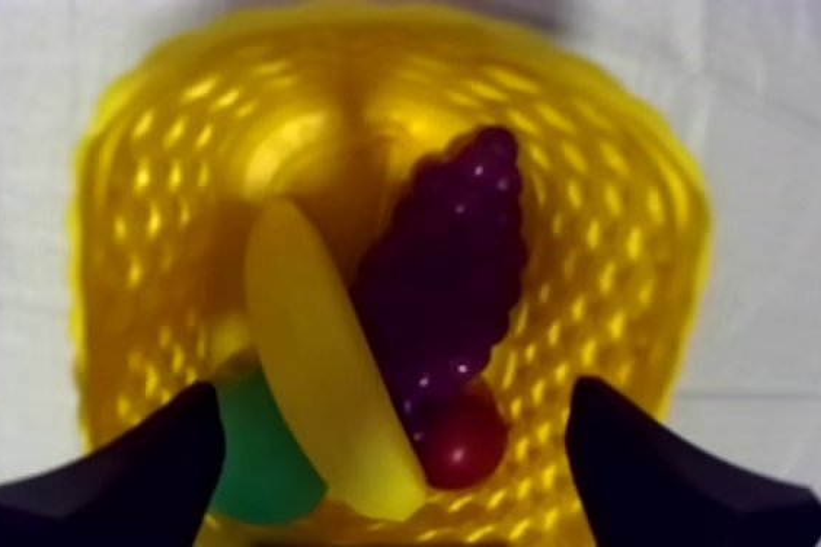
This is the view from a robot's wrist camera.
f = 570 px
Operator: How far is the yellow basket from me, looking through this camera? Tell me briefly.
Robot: That's 15.3 cm.
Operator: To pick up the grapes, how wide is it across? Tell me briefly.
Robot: Roughly 5.5 cm.
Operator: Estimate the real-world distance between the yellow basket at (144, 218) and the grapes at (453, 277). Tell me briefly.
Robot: roughly 10.8 cm
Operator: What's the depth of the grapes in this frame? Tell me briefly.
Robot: The grapes sit about 20.5 cm away.
